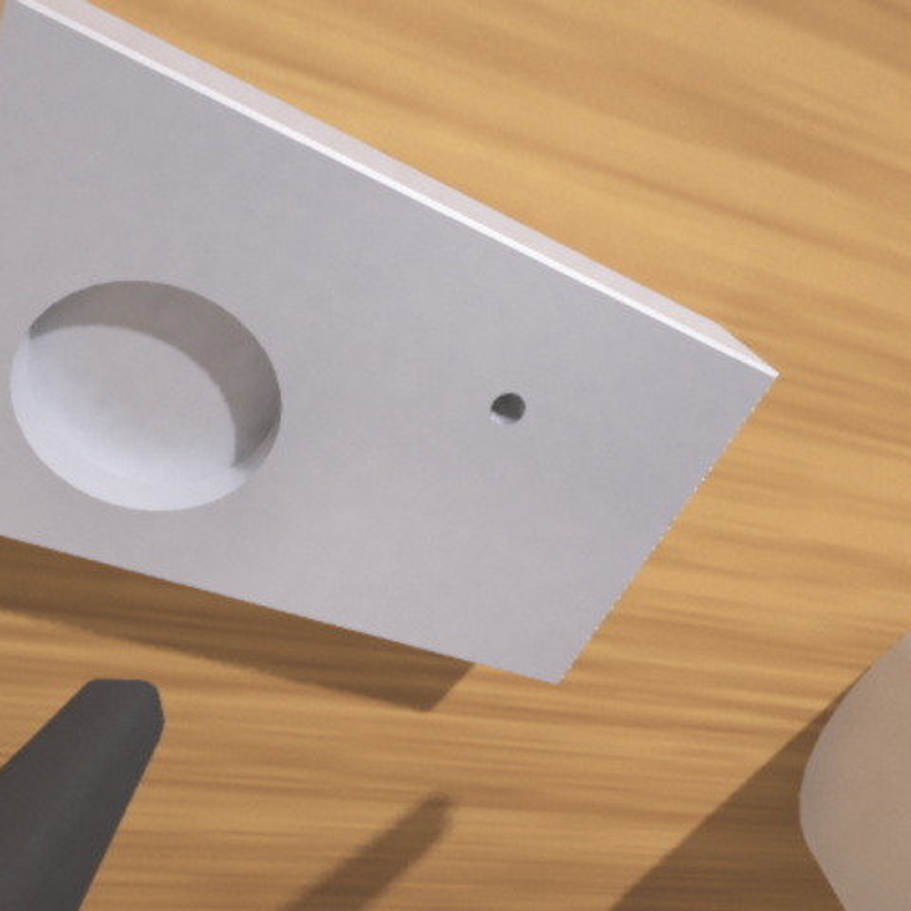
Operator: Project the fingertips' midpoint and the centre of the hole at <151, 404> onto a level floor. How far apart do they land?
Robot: Around 5.0 centimeters.
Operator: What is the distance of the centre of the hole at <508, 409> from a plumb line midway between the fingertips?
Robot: Around 2.3 centimeters.
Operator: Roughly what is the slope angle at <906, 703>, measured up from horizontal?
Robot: Around 90 degrees.
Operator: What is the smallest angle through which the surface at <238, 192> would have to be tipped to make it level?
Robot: Around 0 degrees.
